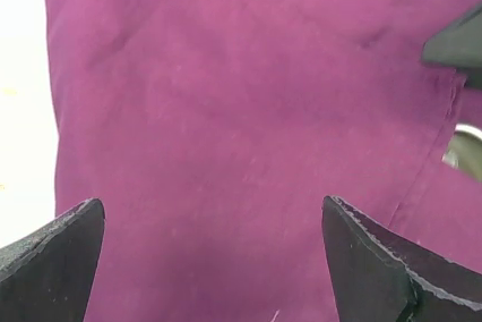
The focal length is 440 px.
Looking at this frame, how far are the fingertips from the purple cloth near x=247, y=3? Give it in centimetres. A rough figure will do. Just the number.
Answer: 19
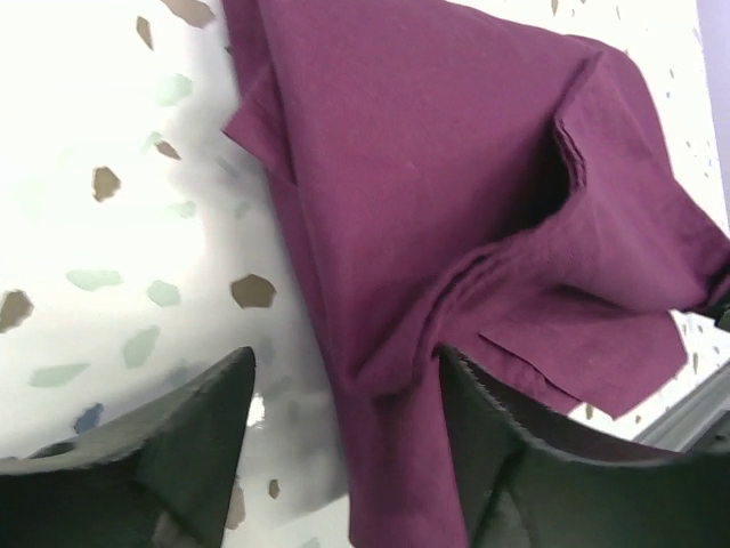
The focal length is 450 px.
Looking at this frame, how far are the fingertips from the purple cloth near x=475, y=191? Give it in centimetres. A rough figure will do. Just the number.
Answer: 9
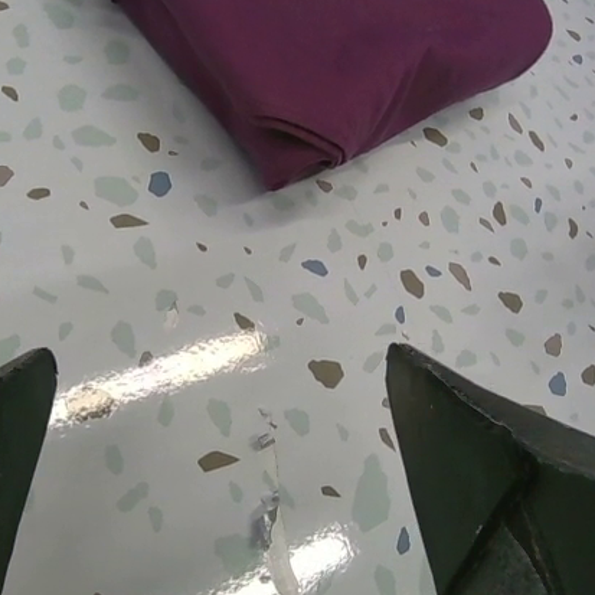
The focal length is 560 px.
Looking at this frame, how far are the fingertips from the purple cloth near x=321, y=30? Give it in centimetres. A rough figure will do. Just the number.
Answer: 21
